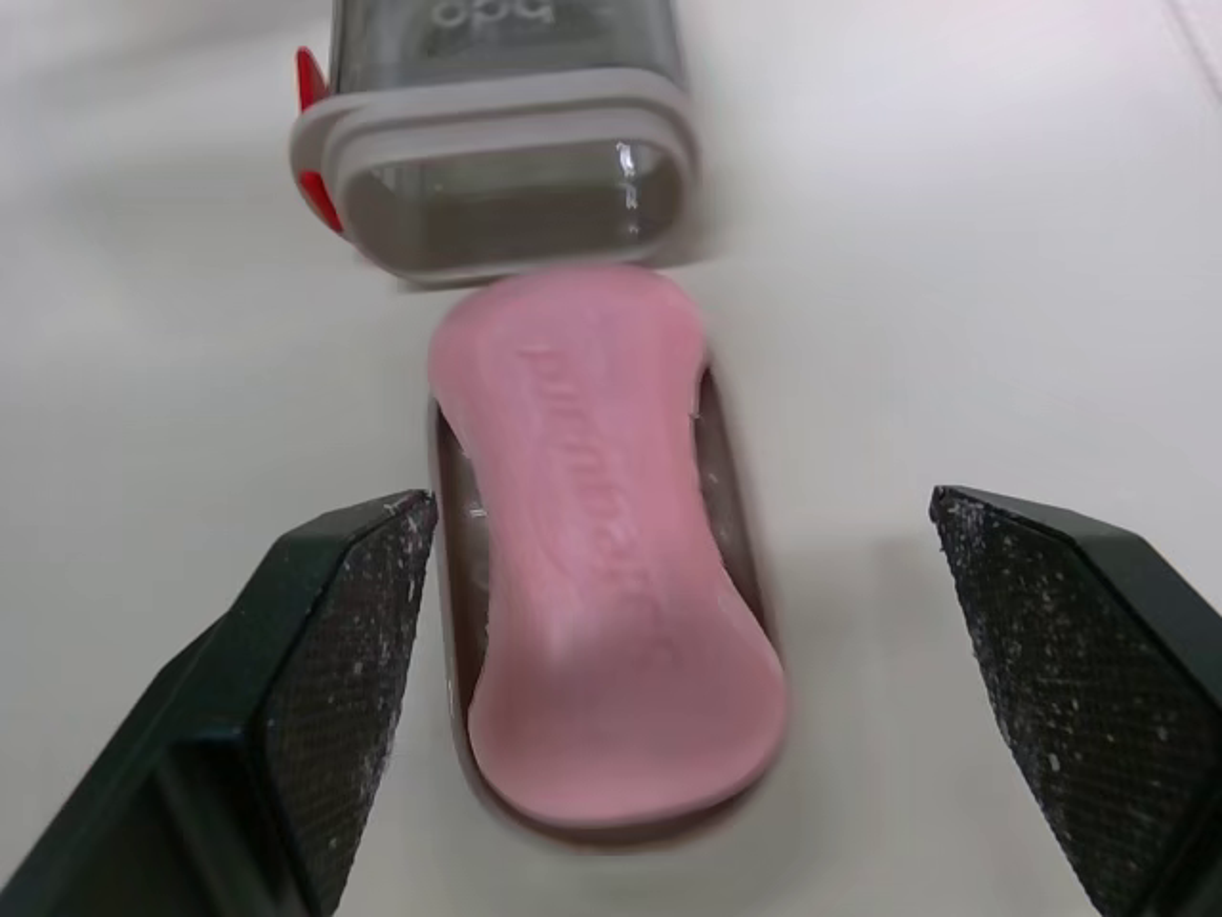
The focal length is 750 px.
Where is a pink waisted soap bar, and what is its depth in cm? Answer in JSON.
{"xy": [631, 702], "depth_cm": 9.3}
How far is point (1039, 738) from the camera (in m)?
0.077
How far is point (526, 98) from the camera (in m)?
0.117
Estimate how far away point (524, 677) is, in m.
0.095
